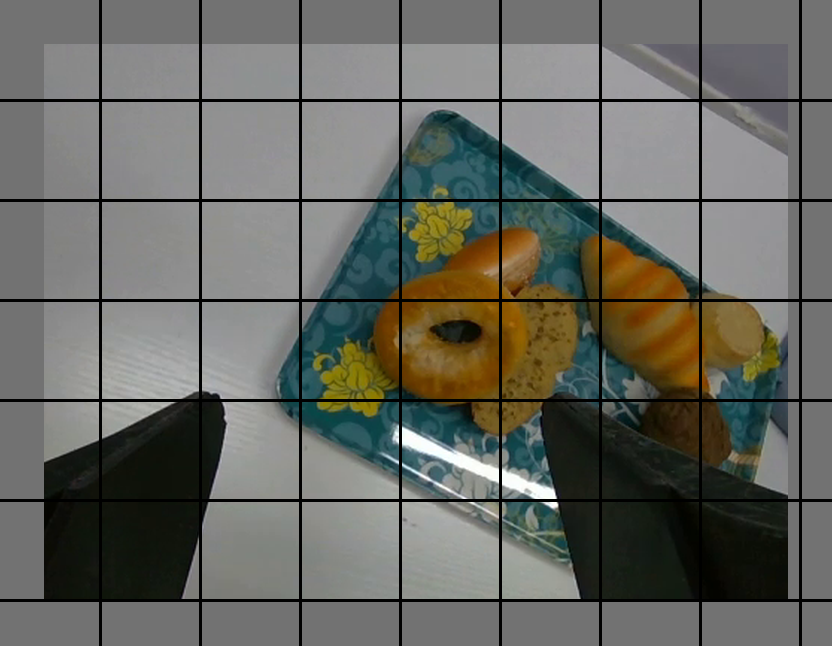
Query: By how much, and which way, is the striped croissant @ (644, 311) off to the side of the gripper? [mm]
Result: 183 to the right
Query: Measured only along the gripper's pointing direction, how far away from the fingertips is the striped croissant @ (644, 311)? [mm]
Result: 201
